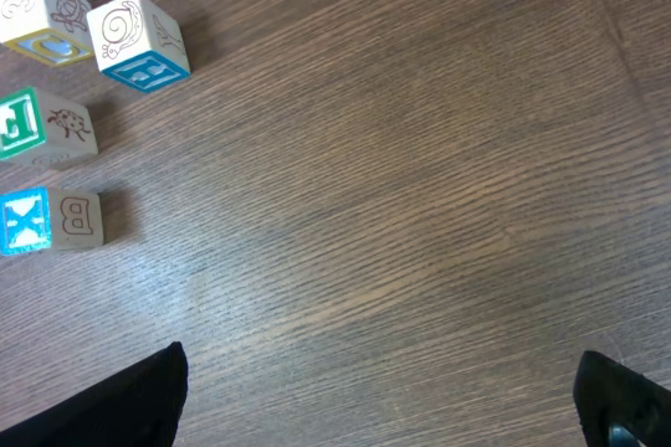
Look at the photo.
The gripper is lined up with the blue-faced cube seen at (138, 41) once it moves 11.5 cm left and 7.0 cm up.
Ignoring sideways offset, the blue-faced cube seen at (138, 41) is ahead of the fingertips along the approach axis by 13.4 cm.
